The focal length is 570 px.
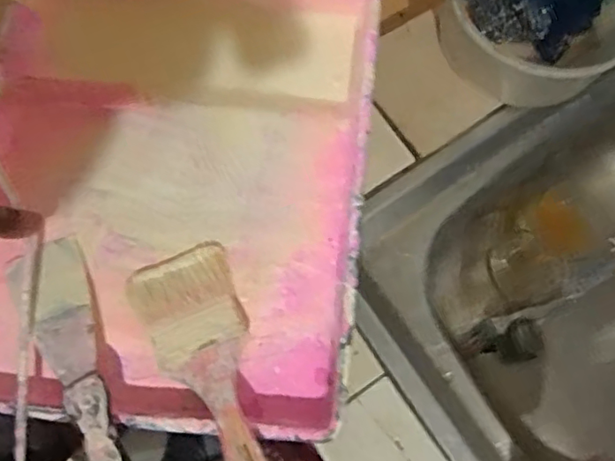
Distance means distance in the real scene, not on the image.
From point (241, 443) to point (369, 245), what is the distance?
204 mm

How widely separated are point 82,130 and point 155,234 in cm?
10.4

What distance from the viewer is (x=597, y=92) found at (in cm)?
54.9

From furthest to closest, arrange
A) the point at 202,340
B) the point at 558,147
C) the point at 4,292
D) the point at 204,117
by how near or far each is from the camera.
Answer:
the point at 558,147 > the point at 204,117 > the point at 4,292 > the point at 202,340

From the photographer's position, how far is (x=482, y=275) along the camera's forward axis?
60.2 centimetres

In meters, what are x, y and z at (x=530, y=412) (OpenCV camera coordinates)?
(0.222, 0.178, 0.592)

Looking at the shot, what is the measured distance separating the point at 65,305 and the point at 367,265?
0.230 meters

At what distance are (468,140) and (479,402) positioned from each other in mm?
222

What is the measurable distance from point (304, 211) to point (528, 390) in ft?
1.082

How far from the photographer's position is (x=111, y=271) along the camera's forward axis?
0.413 m

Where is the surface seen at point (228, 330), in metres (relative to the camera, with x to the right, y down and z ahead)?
(-0.051, 0.062, 0.380)

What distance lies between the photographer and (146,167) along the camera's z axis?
0.441 metres

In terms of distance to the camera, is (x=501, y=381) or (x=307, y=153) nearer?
(x=307, y=153)

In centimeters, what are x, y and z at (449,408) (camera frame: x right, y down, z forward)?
(11.0, 13.5, 46.0)

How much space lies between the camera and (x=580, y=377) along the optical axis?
609 millimetres

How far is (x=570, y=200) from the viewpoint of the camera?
23.31 inches

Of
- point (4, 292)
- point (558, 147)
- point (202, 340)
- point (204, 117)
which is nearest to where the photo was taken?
point (202, 340)

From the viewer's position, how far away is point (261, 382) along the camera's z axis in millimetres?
392

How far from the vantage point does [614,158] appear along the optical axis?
65.2 cm

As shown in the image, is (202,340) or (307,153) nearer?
(202,340)

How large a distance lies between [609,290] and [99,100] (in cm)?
56.3

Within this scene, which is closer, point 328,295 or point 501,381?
point 328,295

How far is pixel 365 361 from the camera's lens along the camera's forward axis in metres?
0.456
